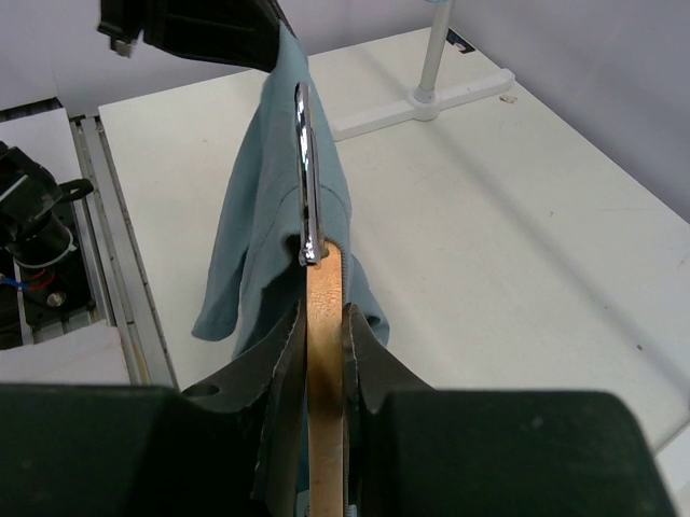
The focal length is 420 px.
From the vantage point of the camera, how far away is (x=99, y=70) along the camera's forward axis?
680 millimetres

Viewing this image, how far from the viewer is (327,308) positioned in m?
0.13

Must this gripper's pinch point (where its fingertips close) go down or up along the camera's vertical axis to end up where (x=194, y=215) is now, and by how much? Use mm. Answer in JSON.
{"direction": "up", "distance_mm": 82}

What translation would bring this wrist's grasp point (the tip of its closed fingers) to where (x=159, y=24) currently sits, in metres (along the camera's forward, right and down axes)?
(0.066, -0.090, -0.141)

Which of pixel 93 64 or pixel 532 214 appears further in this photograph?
pixel 93 64

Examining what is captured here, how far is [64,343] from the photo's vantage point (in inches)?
18.04

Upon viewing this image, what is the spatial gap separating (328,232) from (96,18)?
70.1cm

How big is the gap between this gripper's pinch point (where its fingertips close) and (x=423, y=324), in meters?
0.36

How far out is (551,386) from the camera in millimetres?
453

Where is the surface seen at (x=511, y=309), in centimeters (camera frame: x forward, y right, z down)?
(50.4, 19.9, 5.4)

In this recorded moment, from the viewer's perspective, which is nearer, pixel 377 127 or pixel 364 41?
pixel 377 127

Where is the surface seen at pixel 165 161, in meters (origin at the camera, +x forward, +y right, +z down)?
(0.623, -0.267, -0.154)

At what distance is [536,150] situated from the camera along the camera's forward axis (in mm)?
668

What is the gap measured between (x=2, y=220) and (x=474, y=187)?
0.57 metres

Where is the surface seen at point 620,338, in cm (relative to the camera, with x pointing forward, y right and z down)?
(48.7, 32.1, 8.6)

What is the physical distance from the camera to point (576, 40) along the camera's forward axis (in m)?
0.66

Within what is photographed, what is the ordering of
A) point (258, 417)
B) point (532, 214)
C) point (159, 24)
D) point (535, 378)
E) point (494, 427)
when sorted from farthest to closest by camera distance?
point (532, 214), point (535, 378), point (159, 24), point (258, 417), point (494, 427)

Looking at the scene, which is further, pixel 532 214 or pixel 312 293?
pixel 532 214

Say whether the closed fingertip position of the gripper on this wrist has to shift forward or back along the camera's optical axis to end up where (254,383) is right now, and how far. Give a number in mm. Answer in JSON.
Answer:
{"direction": "back", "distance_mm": 71}

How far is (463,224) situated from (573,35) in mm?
378

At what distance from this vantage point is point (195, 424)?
0.04 m

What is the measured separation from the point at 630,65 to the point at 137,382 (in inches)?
30.36

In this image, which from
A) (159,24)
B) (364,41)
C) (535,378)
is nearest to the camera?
(159,24)

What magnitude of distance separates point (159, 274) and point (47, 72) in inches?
16.20

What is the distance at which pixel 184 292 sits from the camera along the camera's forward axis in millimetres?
501

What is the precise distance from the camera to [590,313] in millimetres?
505

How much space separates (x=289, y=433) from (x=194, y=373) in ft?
1.29
